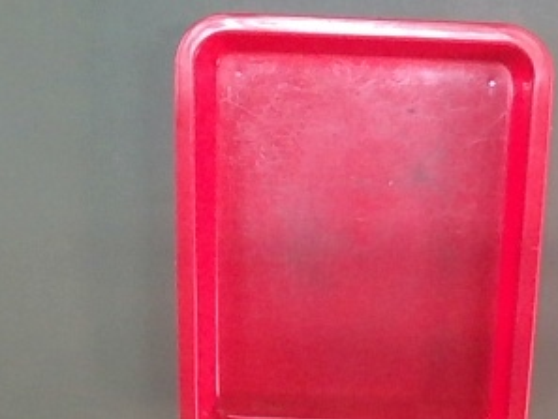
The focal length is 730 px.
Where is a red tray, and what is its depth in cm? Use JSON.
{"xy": [361, 158], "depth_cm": 54.4}
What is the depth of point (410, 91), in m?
0.536
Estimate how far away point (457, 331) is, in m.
0.568
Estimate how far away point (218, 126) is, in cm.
53.9
